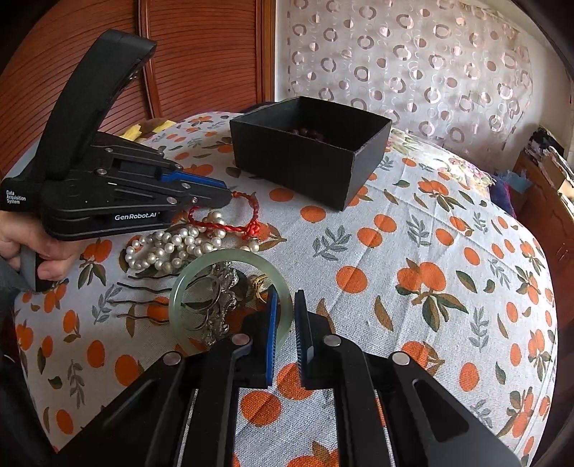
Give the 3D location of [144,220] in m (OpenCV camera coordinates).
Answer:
(-0.077, -0.012, 0.102)

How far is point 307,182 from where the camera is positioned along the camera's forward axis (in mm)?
182

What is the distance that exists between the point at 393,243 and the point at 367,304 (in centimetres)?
6.0

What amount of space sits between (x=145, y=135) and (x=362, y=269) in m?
0.637

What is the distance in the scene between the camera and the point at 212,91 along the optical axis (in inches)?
33.68

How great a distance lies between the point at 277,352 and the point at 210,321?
0.043 meters

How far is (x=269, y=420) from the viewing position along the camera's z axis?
0.280 ft

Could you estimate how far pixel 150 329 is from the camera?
0.374 ft

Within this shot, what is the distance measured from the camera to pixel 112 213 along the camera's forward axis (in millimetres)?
80

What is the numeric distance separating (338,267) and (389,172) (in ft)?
0.503

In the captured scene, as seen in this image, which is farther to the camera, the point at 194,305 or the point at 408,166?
the point at 408,166

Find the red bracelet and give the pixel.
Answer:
(222,225)

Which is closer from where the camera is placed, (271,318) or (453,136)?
(271,318)

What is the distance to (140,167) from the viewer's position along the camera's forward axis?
0.136 meters

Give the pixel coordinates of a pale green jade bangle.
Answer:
(201, 266)

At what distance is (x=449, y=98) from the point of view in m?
1.145

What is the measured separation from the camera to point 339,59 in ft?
4.680

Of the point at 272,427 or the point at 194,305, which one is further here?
the point at 194,305

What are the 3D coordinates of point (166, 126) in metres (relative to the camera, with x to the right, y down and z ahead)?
(-0.345, -0.335, 0.506)
